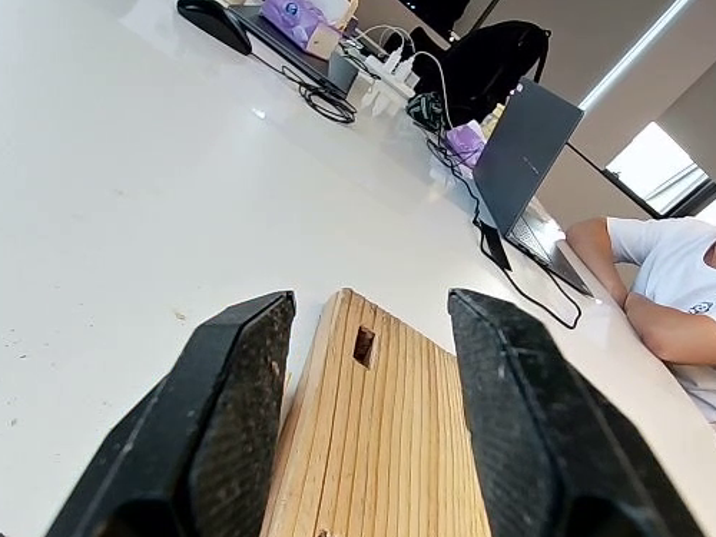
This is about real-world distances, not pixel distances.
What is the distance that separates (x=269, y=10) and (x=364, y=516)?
2.801ft

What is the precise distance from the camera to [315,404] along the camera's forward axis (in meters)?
0.210

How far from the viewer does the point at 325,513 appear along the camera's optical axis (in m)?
0.171

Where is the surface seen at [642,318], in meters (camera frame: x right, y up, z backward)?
(0.586, -0.104, -0.893)

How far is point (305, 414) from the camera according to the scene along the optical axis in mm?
203

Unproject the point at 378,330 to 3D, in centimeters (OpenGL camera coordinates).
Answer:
(1.4, -4.1, -28.7)

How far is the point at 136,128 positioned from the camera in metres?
0.328

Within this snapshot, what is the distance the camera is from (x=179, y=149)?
0.344 metres

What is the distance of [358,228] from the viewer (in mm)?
440

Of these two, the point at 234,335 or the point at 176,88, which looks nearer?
the point at 234,335

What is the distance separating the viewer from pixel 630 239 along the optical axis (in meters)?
1.115

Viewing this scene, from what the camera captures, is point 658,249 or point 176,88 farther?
point 658,249

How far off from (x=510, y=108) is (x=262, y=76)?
22.25 inches

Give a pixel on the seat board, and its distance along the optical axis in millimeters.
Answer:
[381,463], 206 millimeters

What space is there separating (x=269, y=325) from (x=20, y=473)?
4.83 inches

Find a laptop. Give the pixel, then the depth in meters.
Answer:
(519, 166), 0.814 meters

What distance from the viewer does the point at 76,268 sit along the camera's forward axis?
21.0 centimetres

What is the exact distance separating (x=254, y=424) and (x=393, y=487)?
15.3 centimetres

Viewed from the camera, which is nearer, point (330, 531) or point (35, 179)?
point (330, 531)
